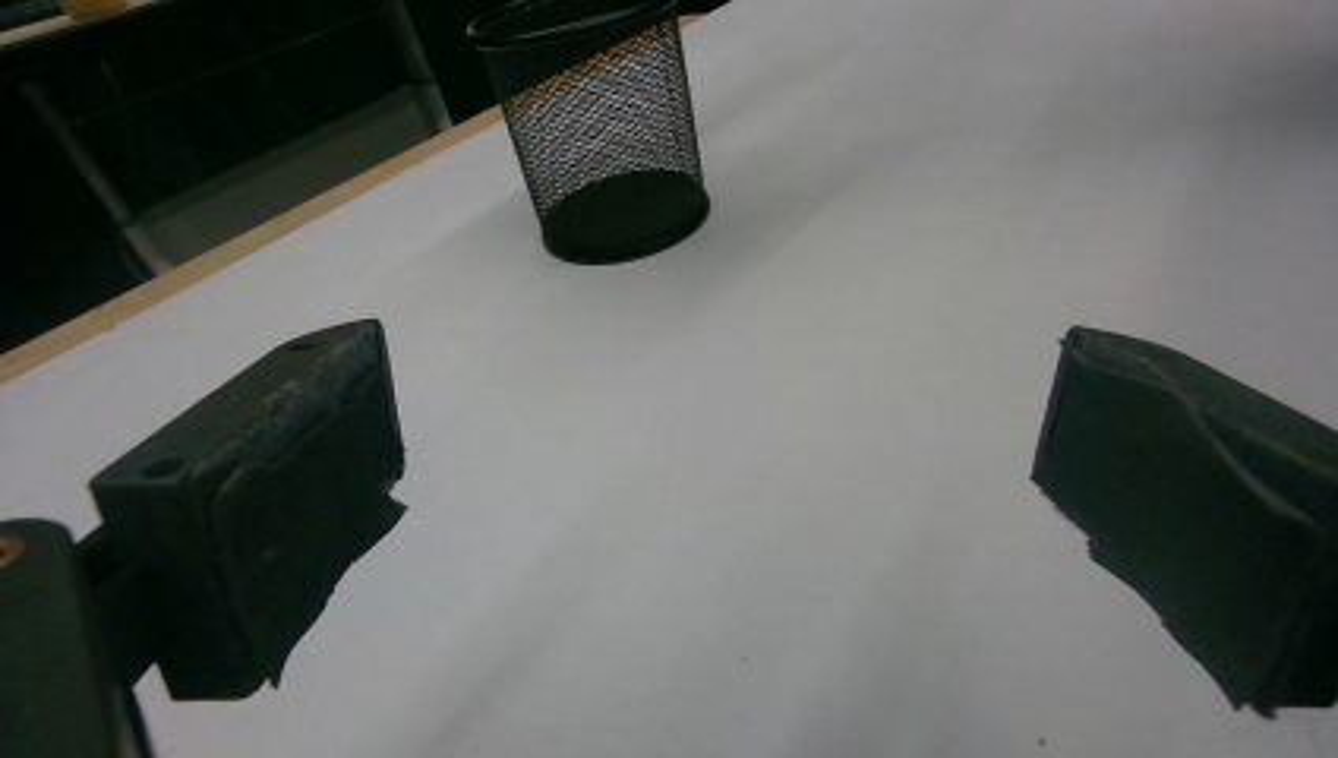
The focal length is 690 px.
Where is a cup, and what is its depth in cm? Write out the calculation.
Pixel: (610, 134)
Opposite edges: (513, 140), (691, 111)
Size in the image = sqrt((691 - 513)**2 + (140 - 111)**2) = 180 px
True size ~ 7.7 cm
Depth = focal length * true size / size in the image = 690 * 7.7 / 180 = 29.5 cm
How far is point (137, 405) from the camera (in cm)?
29.1
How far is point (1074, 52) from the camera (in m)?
0.413
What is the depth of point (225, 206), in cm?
152.2
